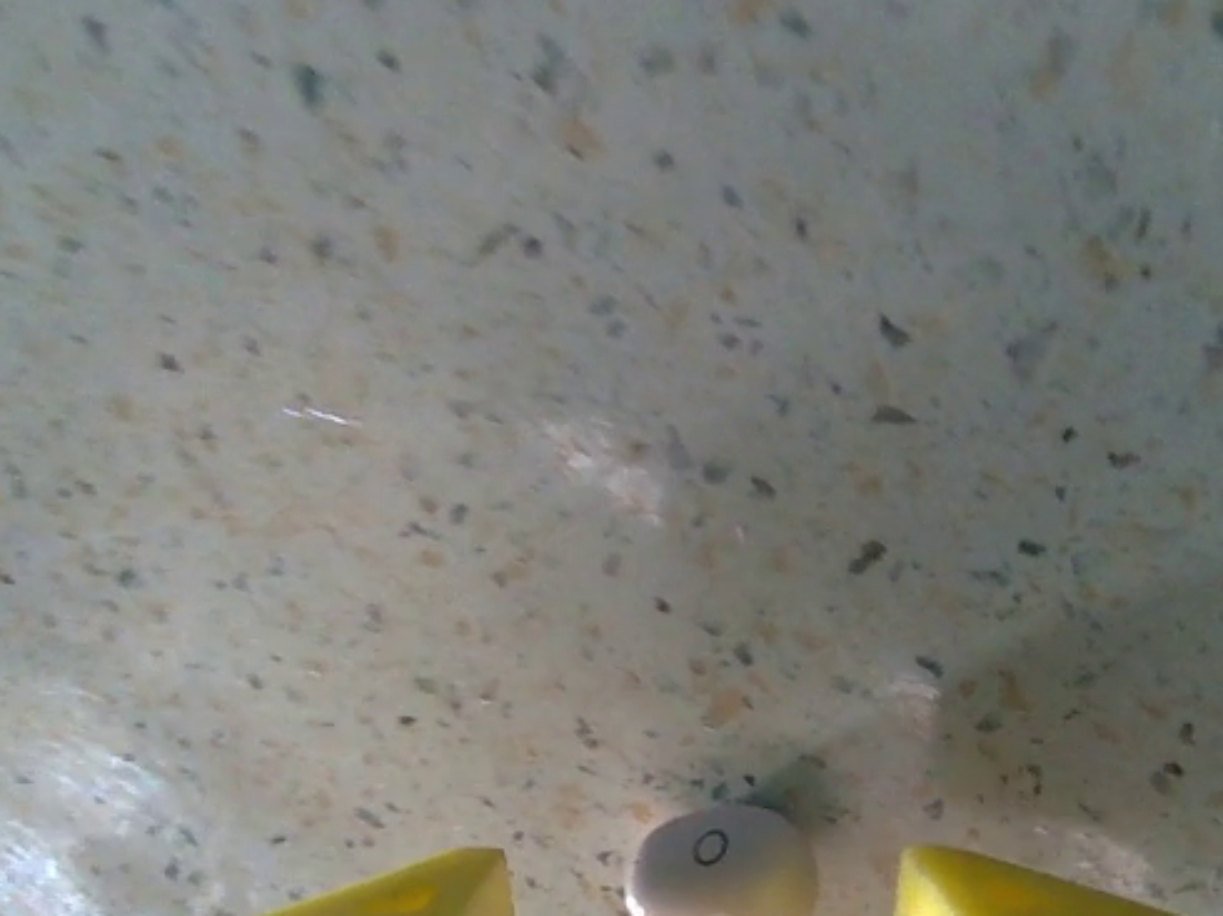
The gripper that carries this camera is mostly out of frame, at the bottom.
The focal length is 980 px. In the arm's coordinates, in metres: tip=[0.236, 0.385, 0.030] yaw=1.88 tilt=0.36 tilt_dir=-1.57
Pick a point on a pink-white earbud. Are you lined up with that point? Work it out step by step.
Pink-white earbud: at (720, 877)
Spot straight below the gripper: (743, 816)
Error right in the image ~ -0.002 m
Error up in the image ~ -0.005 m
Image right, in the arm's axes = (cos(yaw), sin(yaw)) = (cos(1.88), sin(1.88)) = (-0.304, 0.953)
Image up, in the arm's axes = (-sin(yaw), cos(yaw)) = (-0.953, -0.304)
Move = error right * image right + error up * image up = -0.002 * (-0.304, 0.953) + (-0.005) * (-0.953, -0.304) = (0.005, 0.000) m
New position = tip + move = (0.236, 0.385) + (0.005, 0.000) = (0.241, 0.385) m
Distance to move = sqrt(0.005**2 + 0.000**2) = 0.005 m
Lined up (within 0.02 m)? 0.005 < 0.02, so yes
